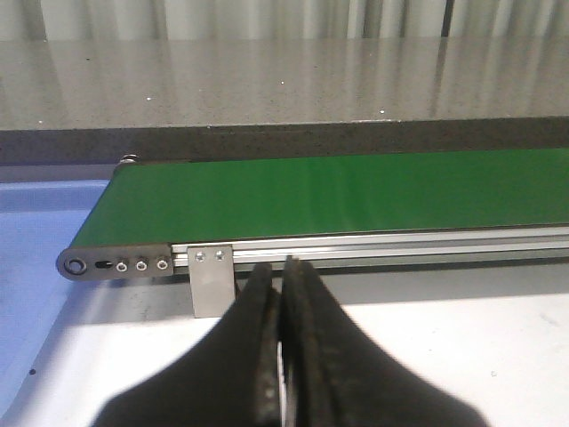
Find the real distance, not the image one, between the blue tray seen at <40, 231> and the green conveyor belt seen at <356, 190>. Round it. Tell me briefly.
Straight line: 34 centimeters.

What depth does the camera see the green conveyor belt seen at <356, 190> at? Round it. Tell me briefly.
I'd say 40 centimeters.

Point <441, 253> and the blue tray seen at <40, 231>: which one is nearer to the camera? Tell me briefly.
The nearer one is point <441, 253>.

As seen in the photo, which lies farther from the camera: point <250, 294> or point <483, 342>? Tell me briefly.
Point <483, 342> is further away.

